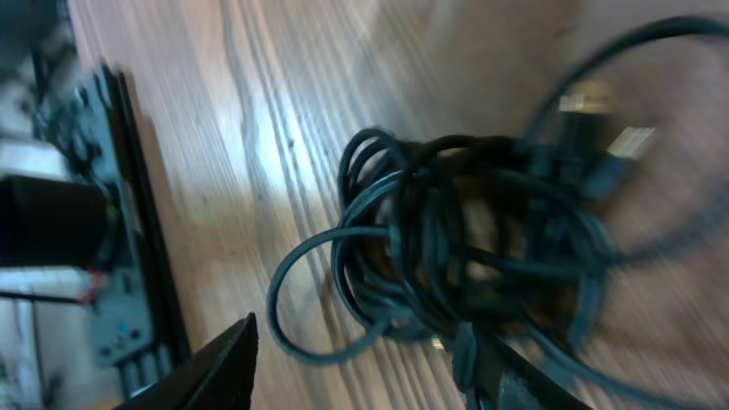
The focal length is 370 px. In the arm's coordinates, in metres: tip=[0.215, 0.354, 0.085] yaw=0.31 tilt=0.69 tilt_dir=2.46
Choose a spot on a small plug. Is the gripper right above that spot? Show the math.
Small plug: pixel (629, 147)
Where the gripper would land: (427, 307)
Gap right in the picture ≈ 0.081 m
Gap up in the picture ≈ 0.066 m
Picture right, in the arm's axes = (cos(yaw), sin(yaw)) = (cos(0.31), sin(0.31)) = (0.952, 0.305)
Picture up, in the arm's axes = (-sin(yaw), cos(yaw)) = (-0.305, 0.952)
Move = gap right · picture right + gap up · picture up = 0.081 · (0.952, 0.305) + 0.066 · (-0.305, 0.952) = (0.057, 0.088) m
Target = tip + move = (0.215, 0.354) + (0.057, 0.088) = (0.272, 0.442) m
Distance to move = √(0.057² + 0.088²) = 0.105 m
Lined up (within 0.02 m)? 0.105 ≥ 0.02, so no
